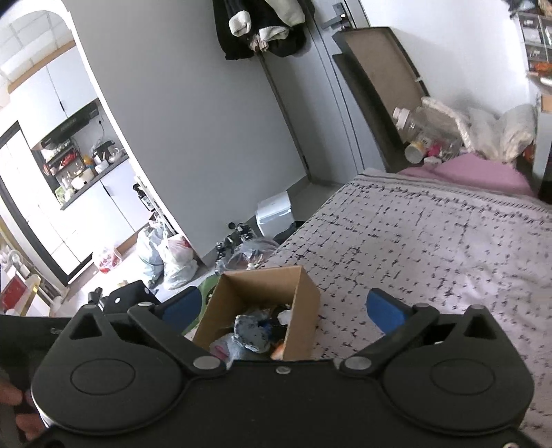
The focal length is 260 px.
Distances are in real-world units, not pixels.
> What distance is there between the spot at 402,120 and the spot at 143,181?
Around 124.2 cm.
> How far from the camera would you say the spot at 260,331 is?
Close to 35.2 cm.
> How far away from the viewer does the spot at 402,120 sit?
I'd say 64.0 cm.
